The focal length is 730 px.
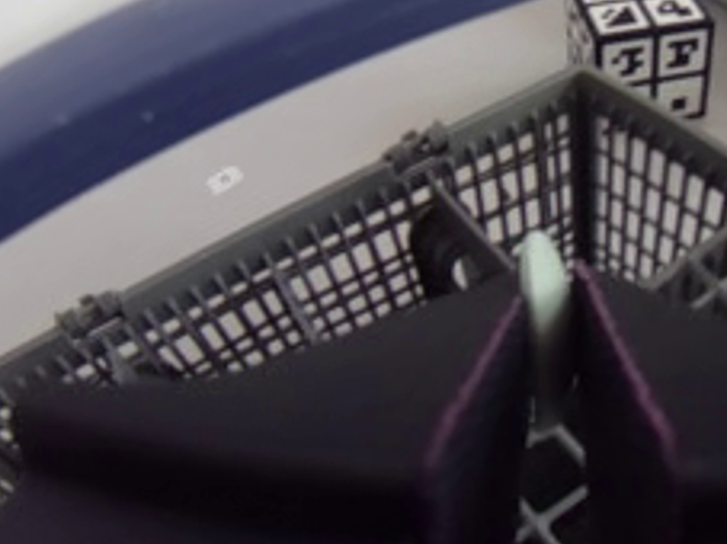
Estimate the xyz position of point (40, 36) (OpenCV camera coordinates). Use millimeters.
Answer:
(-281, -174, 547)

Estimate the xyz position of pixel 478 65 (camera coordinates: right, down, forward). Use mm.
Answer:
(65, -119, 402)

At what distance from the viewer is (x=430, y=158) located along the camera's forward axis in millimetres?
202

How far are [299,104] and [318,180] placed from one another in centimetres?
6.9

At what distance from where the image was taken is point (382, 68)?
419mm

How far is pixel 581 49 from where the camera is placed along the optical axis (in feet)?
1.082

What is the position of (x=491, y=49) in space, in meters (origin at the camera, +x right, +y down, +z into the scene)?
(0.074, -0.131, 0.408)

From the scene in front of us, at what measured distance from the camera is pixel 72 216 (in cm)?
39.7

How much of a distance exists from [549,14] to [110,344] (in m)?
0.344

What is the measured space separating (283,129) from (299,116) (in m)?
0.012

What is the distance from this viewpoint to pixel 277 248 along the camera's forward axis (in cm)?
20.6

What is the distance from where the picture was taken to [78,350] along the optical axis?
0.190 m

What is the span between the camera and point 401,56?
1.388 feet

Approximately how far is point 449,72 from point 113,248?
0.214 metres

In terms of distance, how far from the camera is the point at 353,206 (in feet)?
0.677

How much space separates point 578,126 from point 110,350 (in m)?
0.150

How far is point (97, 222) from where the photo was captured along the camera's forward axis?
0.388 m
